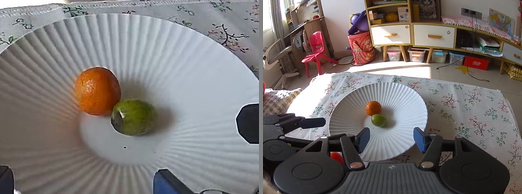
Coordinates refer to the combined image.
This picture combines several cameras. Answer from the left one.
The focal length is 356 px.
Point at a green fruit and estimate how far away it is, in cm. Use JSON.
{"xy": [133, 117], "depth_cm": 24.8}
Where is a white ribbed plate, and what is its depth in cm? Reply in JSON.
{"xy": [46, 62], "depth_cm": 28.8}
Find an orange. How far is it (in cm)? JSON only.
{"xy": [97, 90], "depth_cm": 25.8}
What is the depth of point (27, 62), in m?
0.280
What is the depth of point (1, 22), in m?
0.368
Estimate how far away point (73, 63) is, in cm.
29.7
